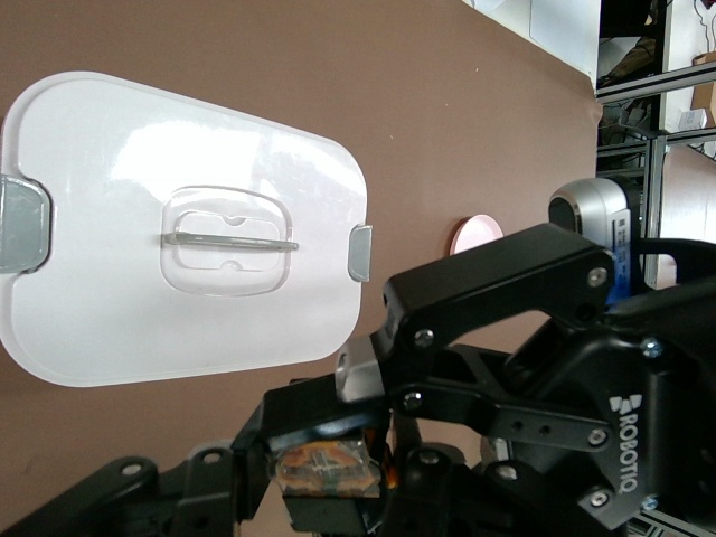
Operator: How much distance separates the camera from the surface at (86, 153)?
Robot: Looks like 31.6 centimeters.
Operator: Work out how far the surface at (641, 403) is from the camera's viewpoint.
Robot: The surface at (641, 403) sits about 13.0 centimeters away.
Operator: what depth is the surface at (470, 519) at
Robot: Roughly 10.5 centimeters from the viewpoint.
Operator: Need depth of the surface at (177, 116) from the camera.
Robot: 35.6 centimeters or so.
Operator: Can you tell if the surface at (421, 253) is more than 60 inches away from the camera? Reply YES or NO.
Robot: NO
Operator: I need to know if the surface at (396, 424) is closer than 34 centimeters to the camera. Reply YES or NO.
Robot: YES
